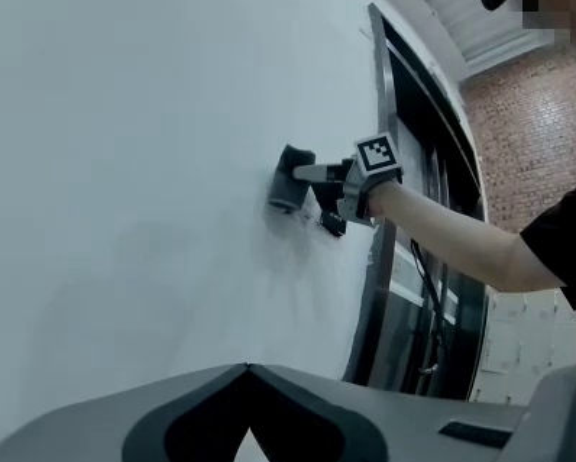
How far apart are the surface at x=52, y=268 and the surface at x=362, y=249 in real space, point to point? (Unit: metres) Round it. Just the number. 0.64
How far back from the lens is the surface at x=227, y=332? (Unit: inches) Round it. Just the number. 13
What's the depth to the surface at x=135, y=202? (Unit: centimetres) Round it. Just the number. 29
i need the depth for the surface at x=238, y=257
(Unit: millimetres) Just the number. 375
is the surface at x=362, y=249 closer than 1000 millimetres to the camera yes
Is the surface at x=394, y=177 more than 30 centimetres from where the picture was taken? yes
